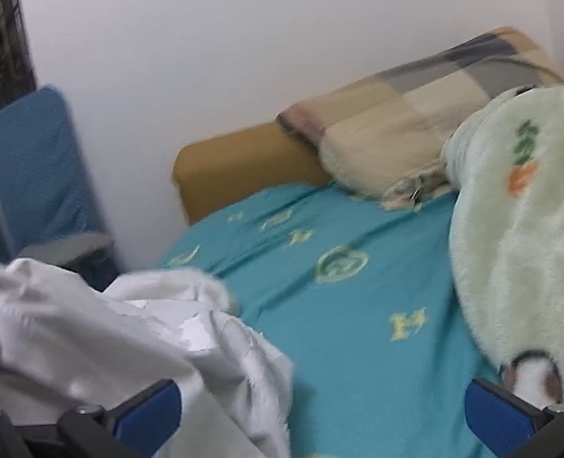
[request] Next: point <460, 309> or point <156, 186>, which is closer to the camera?
[reply] That's point <460, 309>.
[request] Say whether point <72, 171> is located less than 0.71 m from the camera that shot this.
[reply] No
[request] Of point <555, 435> and point <197, 107>, is the latter farther from the camera?
[reply] Yes
[request] How far back from the lens is point <150, 143>?
[reply] The camera is 1.31 m from point <150, 143>.
[request] Is point <67, 216> less than 1 m from the camera?
[reply] No
